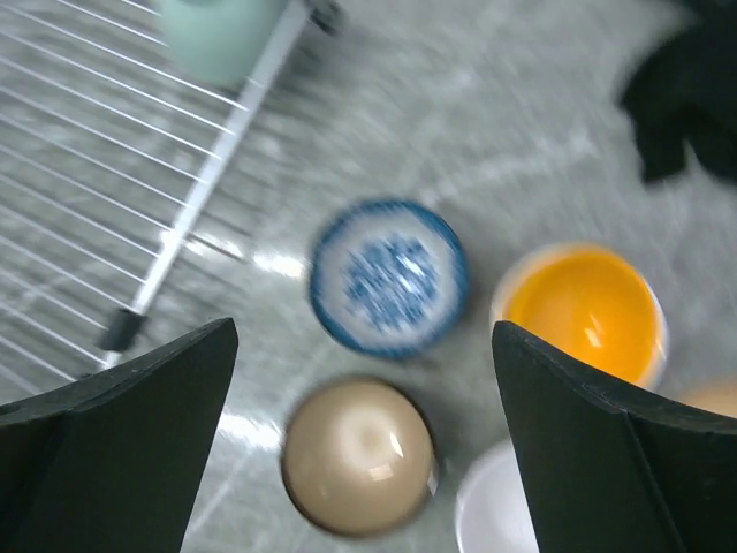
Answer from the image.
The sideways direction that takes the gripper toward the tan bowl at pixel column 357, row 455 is left.
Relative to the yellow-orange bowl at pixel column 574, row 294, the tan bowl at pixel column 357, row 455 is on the left in the image.
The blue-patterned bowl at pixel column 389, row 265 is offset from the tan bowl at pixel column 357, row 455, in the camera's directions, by 0.026m to the right, 0.155m up and 0.009m forward.
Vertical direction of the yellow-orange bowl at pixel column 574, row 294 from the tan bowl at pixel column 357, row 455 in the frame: up
